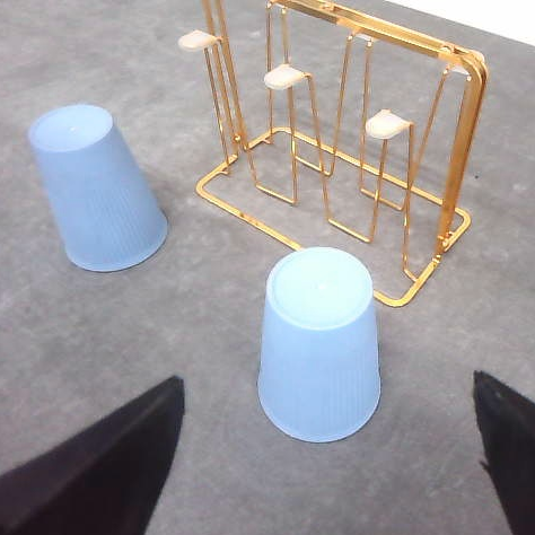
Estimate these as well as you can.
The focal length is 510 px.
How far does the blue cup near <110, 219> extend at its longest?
12.6 cm, roughly.
